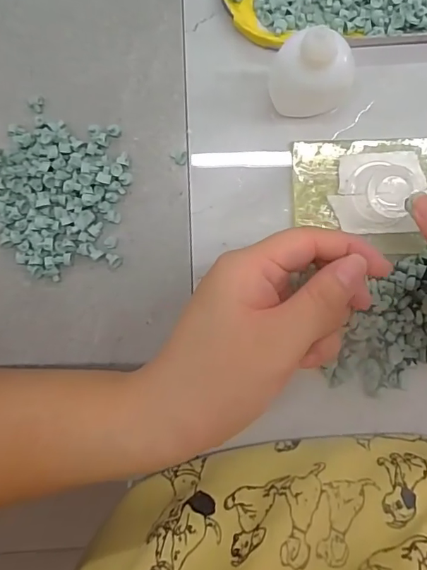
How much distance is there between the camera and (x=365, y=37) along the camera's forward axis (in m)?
0.231

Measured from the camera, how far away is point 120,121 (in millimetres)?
267

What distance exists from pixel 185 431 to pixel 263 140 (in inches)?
6.48

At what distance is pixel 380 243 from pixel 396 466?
0.405ft

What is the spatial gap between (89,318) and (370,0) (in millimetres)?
253

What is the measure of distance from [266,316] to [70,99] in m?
0.183

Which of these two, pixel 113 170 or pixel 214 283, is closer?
pixel 214 283

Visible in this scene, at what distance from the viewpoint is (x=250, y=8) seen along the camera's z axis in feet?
0.793

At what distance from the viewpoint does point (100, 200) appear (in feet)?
0.890

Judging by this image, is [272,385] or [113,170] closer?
[272,385]

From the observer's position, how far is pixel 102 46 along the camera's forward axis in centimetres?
26.1

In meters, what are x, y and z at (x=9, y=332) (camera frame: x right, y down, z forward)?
(-0.120, 0.023, 0.303)

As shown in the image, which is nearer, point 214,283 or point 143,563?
point 214,283

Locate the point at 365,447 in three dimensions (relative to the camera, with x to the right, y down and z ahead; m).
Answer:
(0.090, 0.089, 0.265)

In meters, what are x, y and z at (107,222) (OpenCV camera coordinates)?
(-0.061, -0.042, 0.278)

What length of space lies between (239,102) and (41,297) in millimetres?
169

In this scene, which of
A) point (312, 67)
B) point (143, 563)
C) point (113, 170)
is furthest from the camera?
point (113, 170)

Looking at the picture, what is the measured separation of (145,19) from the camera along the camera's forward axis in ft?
0.840

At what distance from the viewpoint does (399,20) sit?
22.4 centimetres

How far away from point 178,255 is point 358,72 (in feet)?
0.509

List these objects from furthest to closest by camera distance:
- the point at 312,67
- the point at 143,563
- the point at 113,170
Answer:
the point at 113,170 → the point at 143,563 → the point at 312,67

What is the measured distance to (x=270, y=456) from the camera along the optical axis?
27.4 centimetres

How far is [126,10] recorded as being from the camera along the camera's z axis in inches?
10.11
